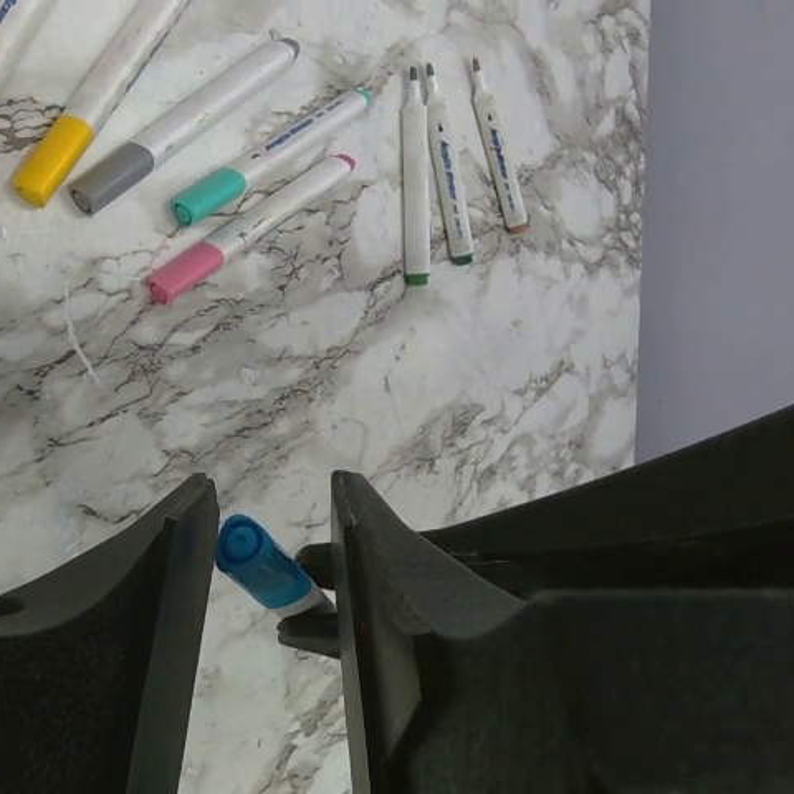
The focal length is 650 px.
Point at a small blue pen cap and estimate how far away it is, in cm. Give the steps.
Position in the image: (255, 563)
Opposite edges: (240, 584), (278, 545)
Size in pixels = √((278 - 240)² + (584 - 545)²) = 54 px
Real size ≈ 1.2 cm
Depth = focal length · real size / size in pixels = 650 · 1.2 / 54 = 14.4 cm
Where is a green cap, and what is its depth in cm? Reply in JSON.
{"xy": [215, 191], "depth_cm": 25.3}
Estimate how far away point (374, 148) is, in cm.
32.9
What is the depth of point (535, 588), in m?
0.144
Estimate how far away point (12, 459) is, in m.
0.220
